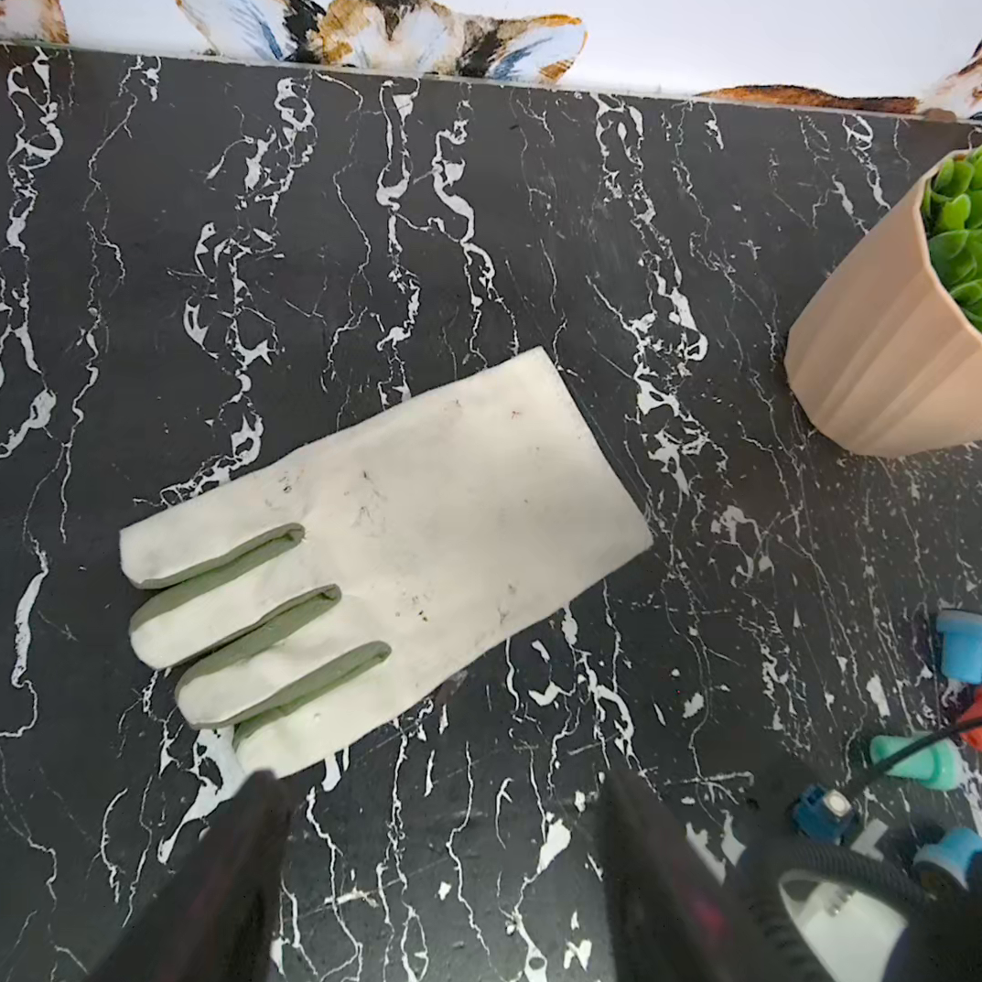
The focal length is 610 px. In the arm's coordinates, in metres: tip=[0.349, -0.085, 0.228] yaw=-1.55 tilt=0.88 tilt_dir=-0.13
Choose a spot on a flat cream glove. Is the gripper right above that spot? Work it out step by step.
Flat cream glove: at (397, 530)
Spot straight below the gripper: (368, 754)
Gap right in the picture ≈ 0.010 m
Gap up in the picture ≈ 0.101 m
Picture right, in the arm's axes = (cos(yaw), sin(yaw)) = (cos(-1.55), sin(-1.55)) = (0.021, -1.000)
Picture up, in the arm's axes = (-sin(yaw), cos(yaw)) = (1.000, 0.021)
Move = gap right * picture right + gap up * picture up = 0.010 * (0.021, -1.000) + 0.101 * (1.000, 0.021) = (0.101, -0.008) m
Goal = tip + move = (0.349, -0.085) + (0.101, -0.008) = (0.450, -0.093) m
Length of the move = sqrt(0.101^2 + (-0.008)^2) = 0.101 m
Lined up (within 0.02 m)? 0.101 >= 0.02, so no
